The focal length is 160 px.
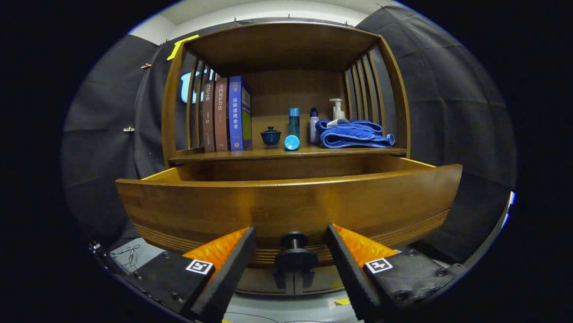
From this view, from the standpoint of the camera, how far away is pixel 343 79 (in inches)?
22.57

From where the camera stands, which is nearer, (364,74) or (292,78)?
(364,74)

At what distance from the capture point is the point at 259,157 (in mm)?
295

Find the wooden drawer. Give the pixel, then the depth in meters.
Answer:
(287, 205), 0.135 meters

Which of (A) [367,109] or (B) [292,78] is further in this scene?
(B) [292,78]

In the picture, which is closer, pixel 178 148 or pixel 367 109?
pixel 367 109

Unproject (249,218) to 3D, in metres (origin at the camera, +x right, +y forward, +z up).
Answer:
(-0.035, 0.137, -0.061)

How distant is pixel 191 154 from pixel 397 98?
1.775ft

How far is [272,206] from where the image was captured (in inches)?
5.31

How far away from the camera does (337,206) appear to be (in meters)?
0.136

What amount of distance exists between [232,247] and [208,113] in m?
0.473

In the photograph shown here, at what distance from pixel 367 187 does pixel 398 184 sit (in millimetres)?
40

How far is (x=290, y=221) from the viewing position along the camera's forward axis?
138mm

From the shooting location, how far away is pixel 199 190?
13.2cm

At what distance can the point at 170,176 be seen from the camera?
9.45 inches

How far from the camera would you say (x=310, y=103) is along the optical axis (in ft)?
1.991

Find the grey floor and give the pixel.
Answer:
(138, 251)

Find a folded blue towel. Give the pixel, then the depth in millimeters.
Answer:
(354, 133), 333 millimeters

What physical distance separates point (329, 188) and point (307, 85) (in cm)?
60.7

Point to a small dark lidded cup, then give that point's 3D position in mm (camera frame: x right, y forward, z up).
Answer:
[271,136], at (-53, 530, 96)

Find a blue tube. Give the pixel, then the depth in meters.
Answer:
[293, 128], 0.538 meters

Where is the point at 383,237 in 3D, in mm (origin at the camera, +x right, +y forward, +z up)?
(118, 144, -106)
